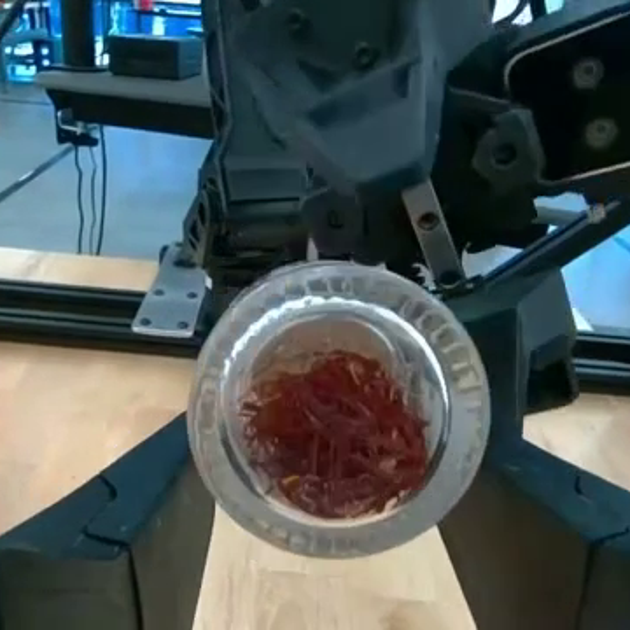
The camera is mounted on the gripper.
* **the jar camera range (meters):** 0.072
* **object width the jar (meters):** 0.038
